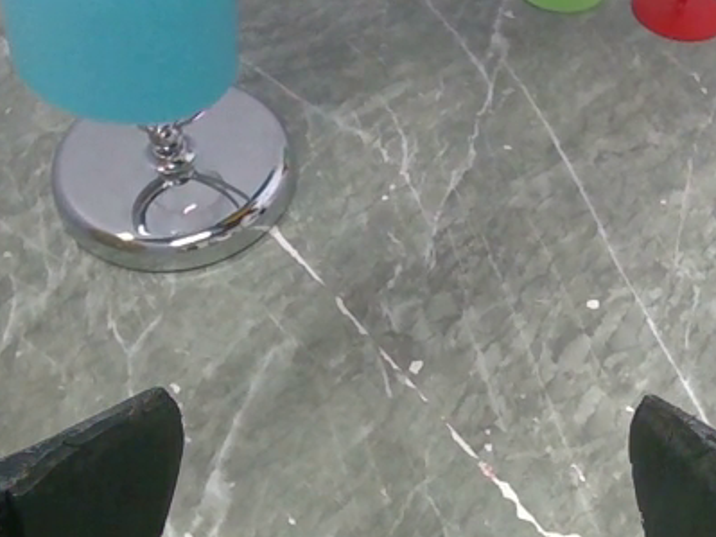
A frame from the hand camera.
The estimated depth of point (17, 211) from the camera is 0.493 metres.
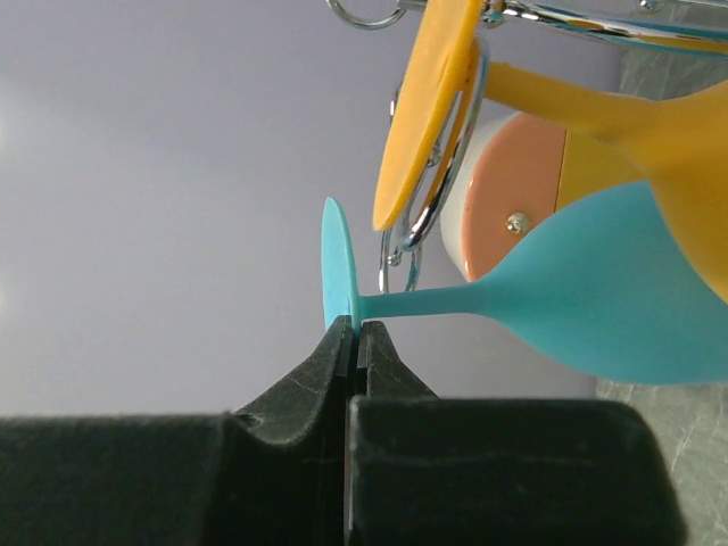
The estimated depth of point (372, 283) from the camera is 0.699 metres.
